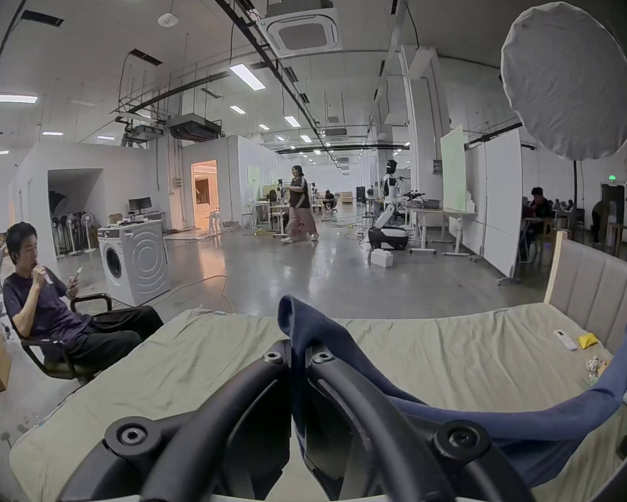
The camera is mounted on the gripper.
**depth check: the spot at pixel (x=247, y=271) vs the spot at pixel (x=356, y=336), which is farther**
The spot at pixel (x=247, y=271).

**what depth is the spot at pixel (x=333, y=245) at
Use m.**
~4.36 metres.

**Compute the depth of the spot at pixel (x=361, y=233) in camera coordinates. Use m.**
~4.85 metres.

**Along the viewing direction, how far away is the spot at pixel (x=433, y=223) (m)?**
~4.78 metres.

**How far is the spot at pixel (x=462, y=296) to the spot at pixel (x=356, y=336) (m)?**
~1.83 metres.

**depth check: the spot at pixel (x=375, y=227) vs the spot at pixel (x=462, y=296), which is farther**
The spot at pixel (x=375, y=227).

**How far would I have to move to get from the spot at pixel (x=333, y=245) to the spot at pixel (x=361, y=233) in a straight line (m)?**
~0.84 metres.

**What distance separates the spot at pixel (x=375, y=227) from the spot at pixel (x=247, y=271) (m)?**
~2.28 metres.

